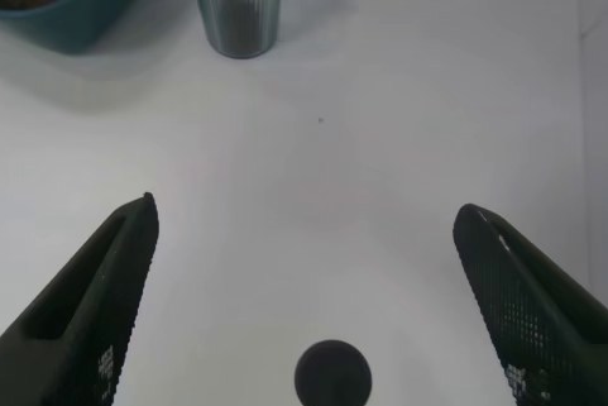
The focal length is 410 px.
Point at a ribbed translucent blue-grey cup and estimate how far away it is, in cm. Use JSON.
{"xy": [240, 20], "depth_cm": 35.0}
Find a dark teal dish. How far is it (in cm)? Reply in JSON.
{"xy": [66, 24], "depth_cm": 34.2}
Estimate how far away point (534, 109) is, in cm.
38.8
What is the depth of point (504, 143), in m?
0.376
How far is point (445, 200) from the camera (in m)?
0.357
